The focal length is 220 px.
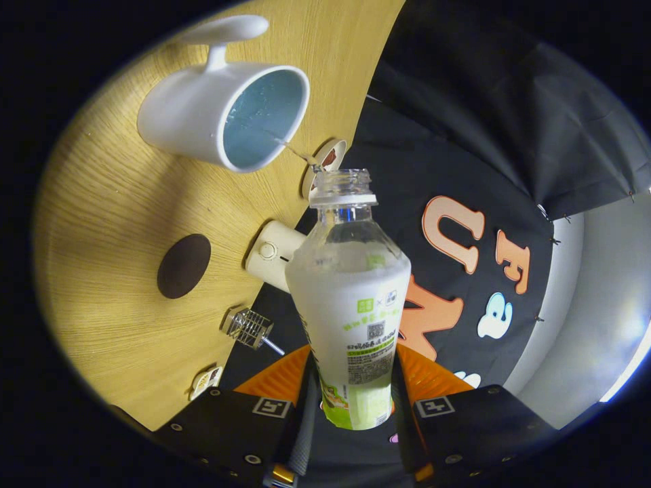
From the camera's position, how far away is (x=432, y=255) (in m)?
0.75

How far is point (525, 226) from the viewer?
866 mm

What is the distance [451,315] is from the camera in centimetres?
68.4

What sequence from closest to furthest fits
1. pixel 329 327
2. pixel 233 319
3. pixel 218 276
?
pixel 329 327 < pixel 218 276 < pixel 233 319

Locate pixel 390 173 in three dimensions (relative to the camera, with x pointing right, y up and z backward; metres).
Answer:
(0.252, 0.330, -0.827)

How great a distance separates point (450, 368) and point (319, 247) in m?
0.91

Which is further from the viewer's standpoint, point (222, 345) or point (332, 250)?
point (222, 345)

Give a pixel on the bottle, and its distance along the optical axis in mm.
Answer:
(350, 298), 82 mm

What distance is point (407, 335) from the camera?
2.148ft

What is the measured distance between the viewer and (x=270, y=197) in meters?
0.42

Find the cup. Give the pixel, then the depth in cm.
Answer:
[224, 112], 7.4 cm

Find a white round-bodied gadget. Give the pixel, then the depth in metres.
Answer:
(274, 255), 0.427 metres

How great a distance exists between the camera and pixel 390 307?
89mm

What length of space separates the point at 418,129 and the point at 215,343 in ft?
4.16

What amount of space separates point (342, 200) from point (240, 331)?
19.59 inches

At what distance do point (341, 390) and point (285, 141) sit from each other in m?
0.19

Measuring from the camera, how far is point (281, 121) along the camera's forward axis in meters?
0.14

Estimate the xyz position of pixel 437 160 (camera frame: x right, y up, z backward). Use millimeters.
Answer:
(505, 453, -873)

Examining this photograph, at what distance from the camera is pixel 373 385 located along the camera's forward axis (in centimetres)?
10.1

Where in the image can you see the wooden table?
(112, 224)

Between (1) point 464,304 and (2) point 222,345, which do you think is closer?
(2) point 222,345
